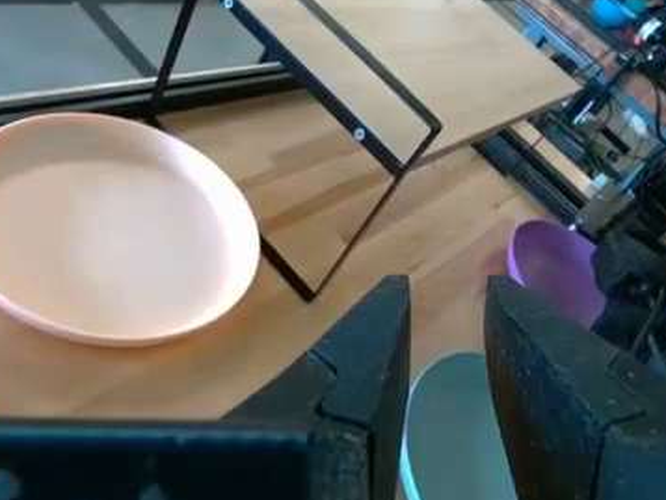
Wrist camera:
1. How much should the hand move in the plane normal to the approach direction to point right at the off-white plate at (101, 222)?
20.9 cm left; 9.5 cm down
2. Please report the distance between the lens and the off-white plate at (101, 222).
Roughly 39.8 cm
